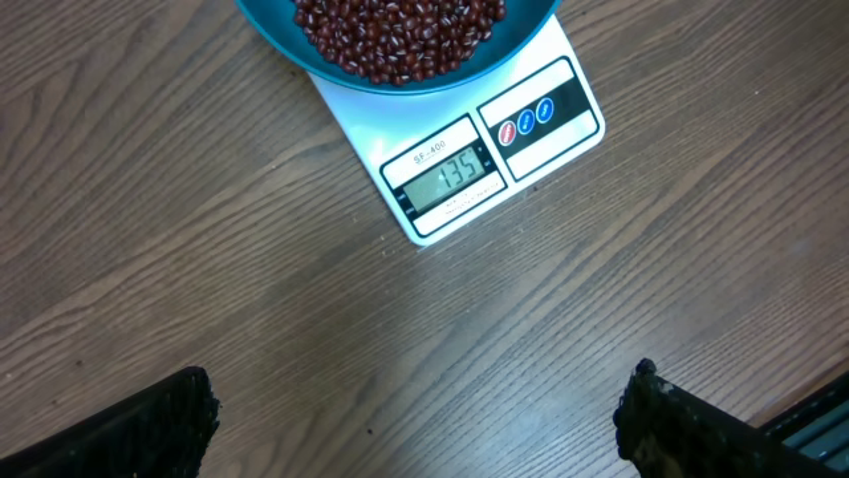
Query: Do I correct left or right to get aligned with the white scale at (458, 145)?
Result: right
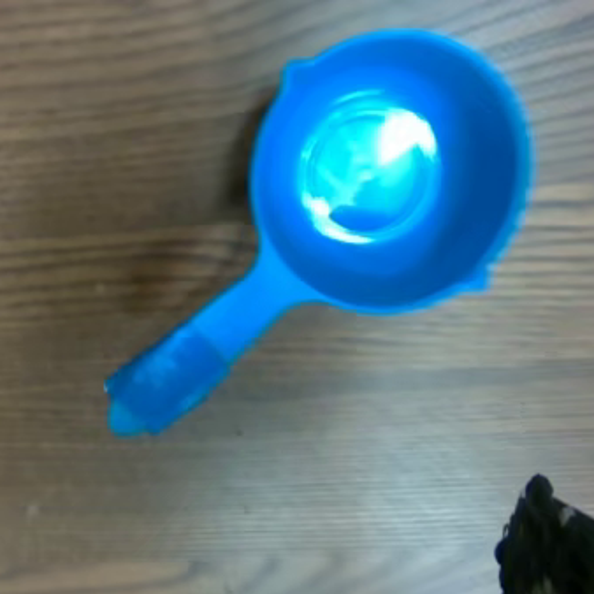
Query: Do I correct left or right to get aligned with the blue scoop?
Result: right
